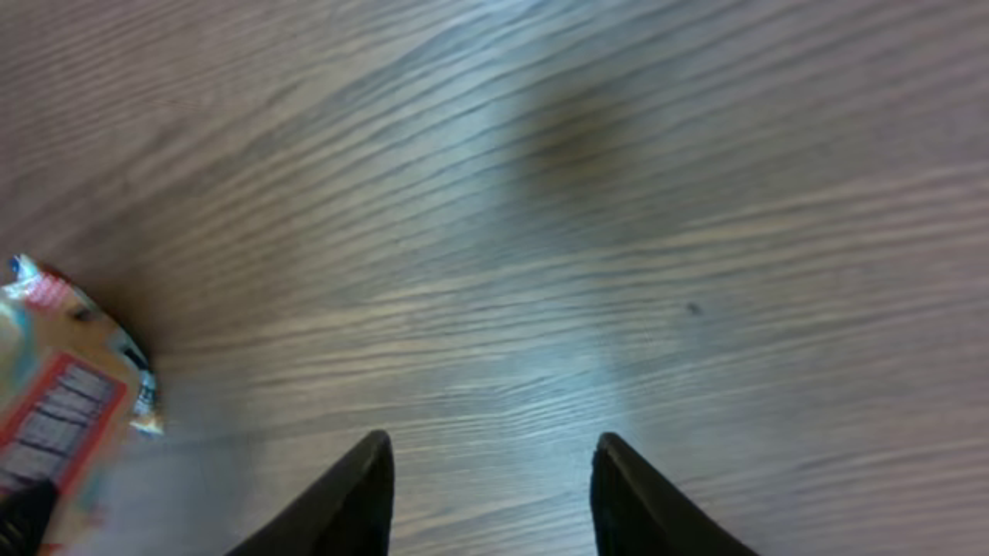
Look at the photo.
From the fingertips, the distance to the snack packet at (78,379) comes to 27.7 centimetres.
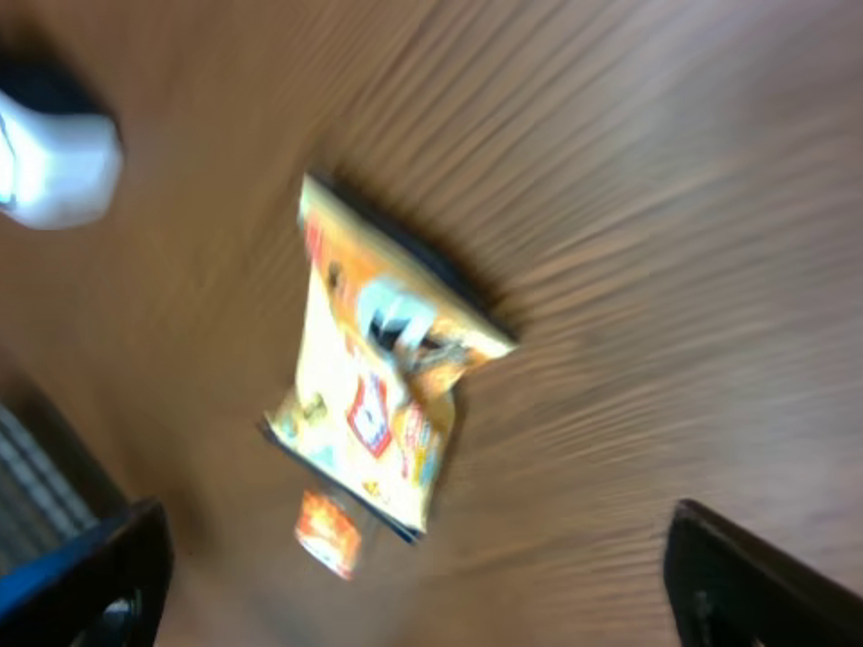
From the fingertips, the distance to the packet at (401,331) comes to 23.5 centimetres.
